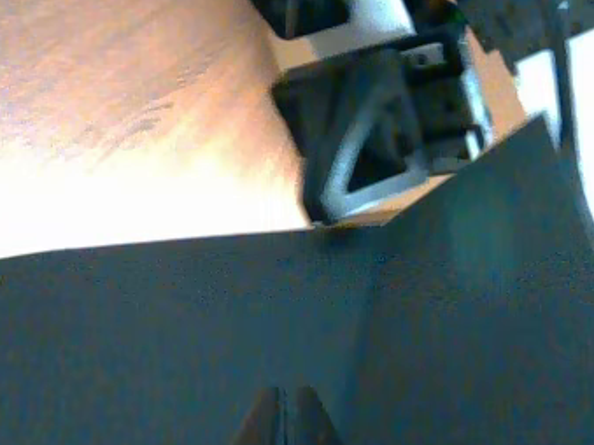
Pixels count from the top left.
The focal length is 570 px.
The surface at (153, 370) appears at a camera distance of 0.21 metres.
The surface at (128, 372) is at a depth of 0.21 metres.
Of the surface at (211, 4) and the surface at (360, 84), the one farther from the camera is the surface at (211, 4).
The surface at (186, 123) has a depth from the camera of 0.63 metres.
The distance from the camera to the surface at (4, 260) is 0.32 metres.
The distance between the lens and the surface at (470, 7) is 0.30 metres.
